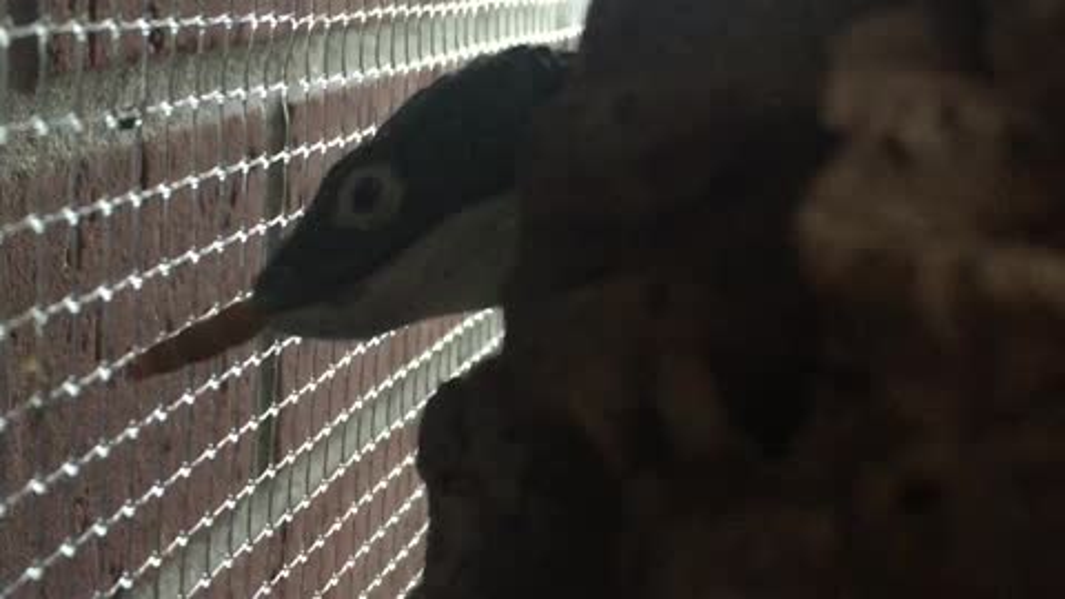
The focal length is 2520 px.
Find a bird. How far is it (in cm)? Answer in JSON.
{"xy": [416, 207], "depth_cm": 33.2}
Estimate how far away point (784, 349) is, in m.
0.274
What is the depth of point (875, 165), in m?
0.269
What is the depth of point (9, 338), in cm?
36.4
